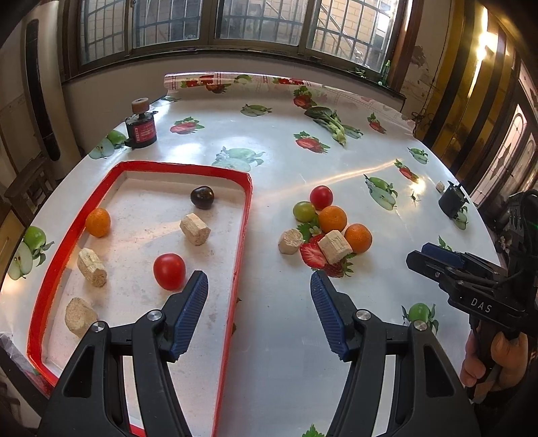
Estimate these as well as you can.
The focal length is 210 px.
Estimate the true distance between the red-rimmed tray at (242, 235) and the round tabletop at (286, 336). Roughly is fine.
~11cm
What is the depth value of the red tomato at (168, 270)? Roughly is fine.
About 17cm.
Am I right that the dark plum-like fruit at (202, 197) is wider than 5cm?
No.
distance from the small orange at (98, 221) to the dark plum-like fruit at (202, 197)? Roughly is fine.
Roughly 13cm in a straight line.
